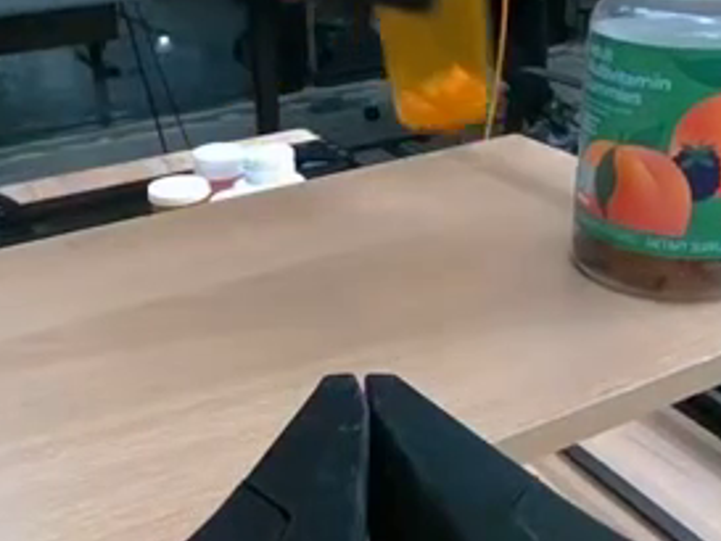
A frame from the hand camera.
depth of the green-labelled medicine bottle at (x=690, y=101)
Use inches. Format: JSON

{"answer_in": 10.3}

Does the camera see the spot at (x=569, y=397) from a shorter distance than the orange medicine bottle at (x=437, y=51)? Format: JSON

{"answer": true}

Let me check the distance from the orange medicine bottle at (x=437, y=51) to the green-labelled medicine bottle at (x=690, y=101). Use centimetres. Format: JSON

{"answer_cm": 10.7}

